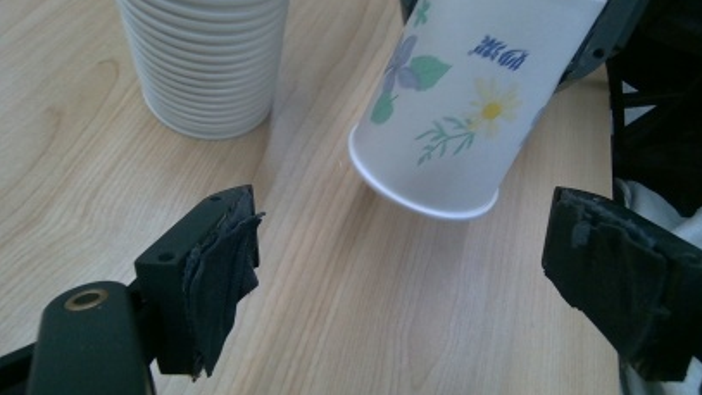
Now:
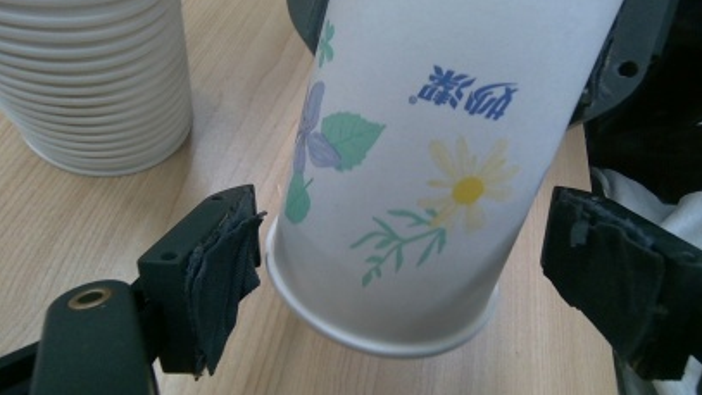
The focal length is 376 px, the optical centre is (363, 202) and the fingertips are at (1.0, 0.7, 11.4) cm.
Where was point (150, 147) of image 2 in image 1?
[243, 118]
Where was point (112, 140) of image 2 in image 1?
[219, 109]
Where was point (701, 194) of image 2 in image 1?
out of view
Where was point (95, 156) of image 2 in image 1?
[201, 120]
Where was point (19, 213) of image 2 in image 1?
[143, 161]
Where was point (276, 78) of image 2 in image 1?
[342, 71]
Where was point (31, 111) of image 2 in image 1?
[161, 75]
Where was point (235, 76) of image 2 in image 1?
[308, 66]
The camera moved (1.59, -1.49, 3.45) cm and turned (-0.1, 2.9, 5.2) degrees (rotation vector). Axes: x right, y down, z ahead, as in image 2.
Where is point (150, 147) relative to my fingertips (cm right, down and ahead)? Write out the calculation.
Match in image 1: (243, 118)
Lens distortion: small
With the camera's turn undone = (243, 118) rotated by (0.1, -2.9, -5.2) degrees = (214, 128)
Shift in x = 214 - 150 = 64 px
Pixels from centre = 214 - 363 = -149 px
Depth = (focal length * move right - pixels from centre * move ahead) / shift = (376 * 1.59 - (-149) * 3.45) / 64 = (597.84 - (-514.05)) / 64 = 1111.89 / 64 = 17.4 cm
Right of the camera = (x - centre x) * depth / focal length = (150 - 363) * 17.4 / 376 = -9.9 cm
Down from the camera = (y - centre y) * depth / focal length = (147 - 202) * 17.4 / 376 = -2.5 cm
From the fingertips = (right, down, depth) - fingertips = (-9.9, -2.5, 17.4) - (1.0, 0.7, 11.4) = (-10.9, -3.2, 6.0) cm
Between the fingers? no
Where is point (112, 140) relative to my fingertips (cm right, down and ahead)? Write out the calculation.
Match in image 1: (219, 109)
Lens distortion: small
With the camera's turn undone = (219, 109) rotated by (0.1, -2.9, -5.2) degrees = (189, 121)
Shift in x = 189 - 112 = 77 px
Pixels from centre = 189 - 363 = -174 px
Depth = (focal length * move right - pixels from centre * move ahead) / shift = (376 * 1.59 - (-174) * 3.45) / 77 = (597.84 - (-600.3)) / 77 = 1198.14 / 77 = 15.6 cm
Right of the camera = (x - centre x) * depth / focal length = (112 - 363) * 15.6 / 376 = -10.4 cm
Down from the camera = (y - centre y) * depth / focal length = (140 - 202) * 15.6 / 376 = -2.6 cm
From the fingertips = (right, down, depth) - fingertips = (-10.4, -2.6, 15.6) - (1.0, 0.7, 11.4) = (-11.4, -3.3, 4.2) cm
Between the fingers? no
